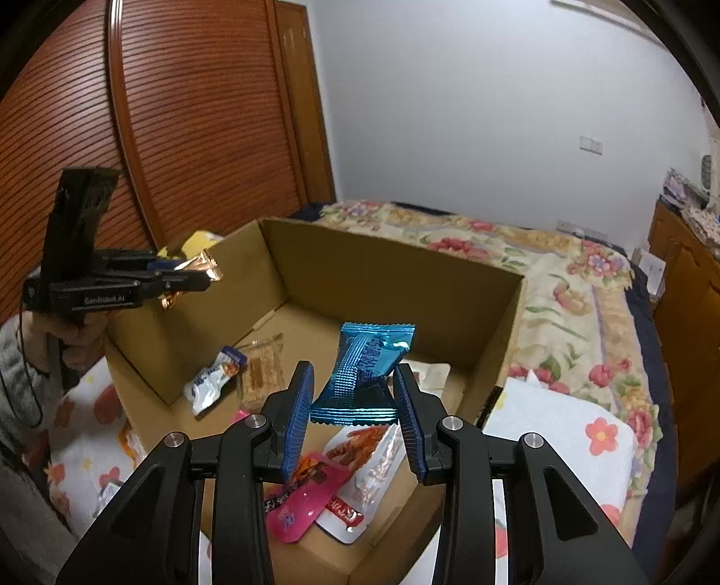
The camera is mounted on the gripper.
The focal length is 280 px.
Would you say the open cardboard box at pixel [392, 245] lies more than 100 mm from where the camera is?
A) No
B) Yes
B)
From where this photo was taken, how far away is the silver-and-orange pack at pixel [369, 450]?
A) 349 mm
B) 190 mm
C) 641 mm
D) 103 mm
B)
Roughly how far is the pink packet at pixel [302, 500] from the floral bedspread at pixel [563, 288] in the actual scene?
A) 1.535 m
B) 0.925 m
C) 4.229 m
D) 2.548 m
B)
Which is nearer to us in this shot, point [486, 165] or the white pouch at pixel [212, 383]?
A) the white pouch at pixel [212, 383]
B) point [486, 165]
A)
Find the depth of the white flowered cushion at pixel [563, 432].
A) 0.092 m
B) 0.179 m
B)
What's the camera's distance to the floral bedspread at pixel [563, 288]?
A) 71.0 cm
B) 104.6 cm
A)
